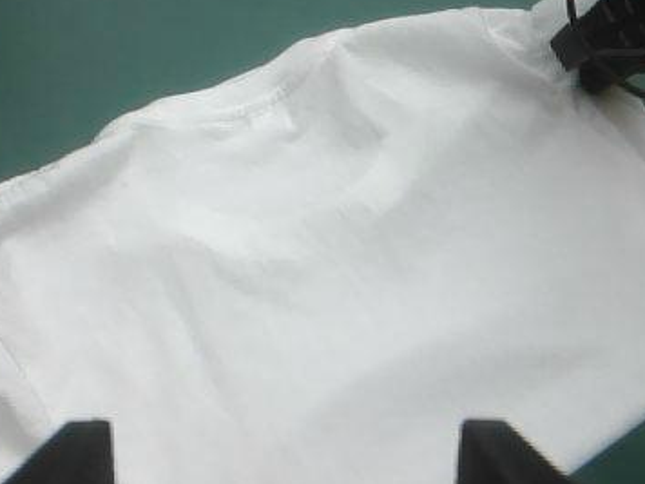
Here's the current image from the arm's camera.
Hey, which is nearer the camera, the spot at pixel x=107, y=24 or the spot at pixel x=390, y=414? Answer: The nearer to the camera, of the spot at pixel x=107, y=24 and the spot at pixel x=390, y=414, is the spot at pixel x=390, y=414.
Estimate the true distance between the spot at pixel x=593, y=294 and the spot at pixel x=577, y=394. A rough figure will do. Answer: Measured point to point, the spot at pixel x=593, y=294 and the spot at pixel x=577, y=394 are 61 mm apart.
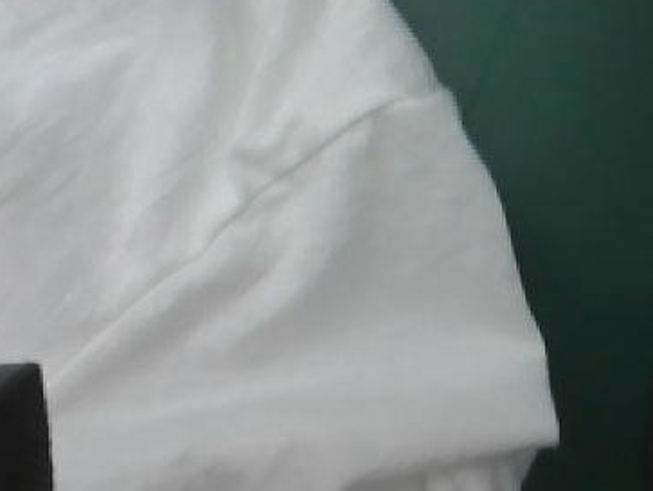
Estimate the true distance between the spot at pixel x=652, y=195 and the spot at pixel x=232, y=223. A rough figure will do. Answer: Measured point to point, the spot at pixel x=652, y=195 and the spot at pixel x=232, y=223 are 113 mm apart.
